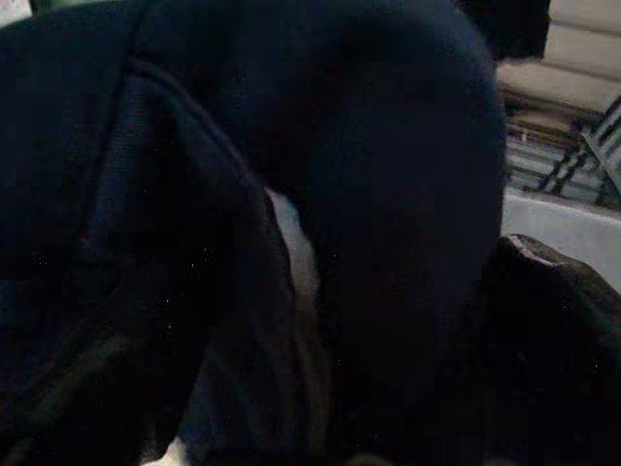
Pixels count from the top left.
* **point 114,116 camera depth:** 7 centimeters
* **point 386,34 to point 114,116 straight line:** 5 centimeters
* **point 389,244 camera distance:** 7 centimeters
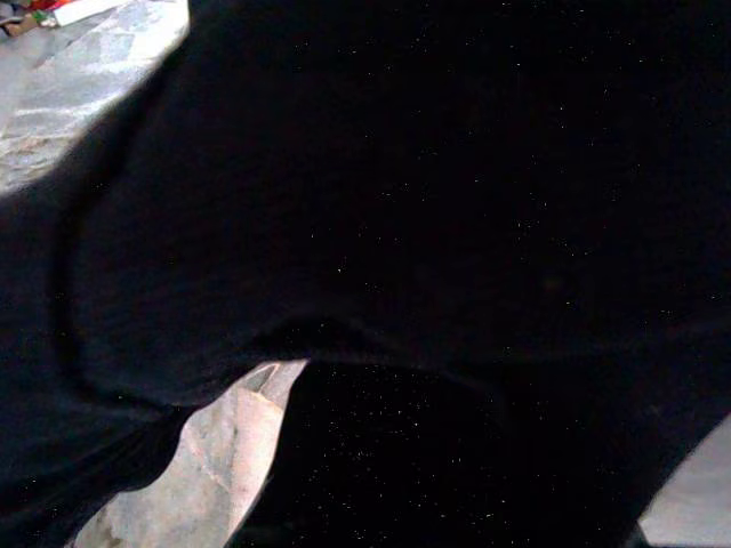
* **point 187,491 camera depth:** 74 centimeters
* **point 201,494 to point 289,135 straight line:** 82 centimeters
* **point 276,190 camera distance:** 5 centimeters
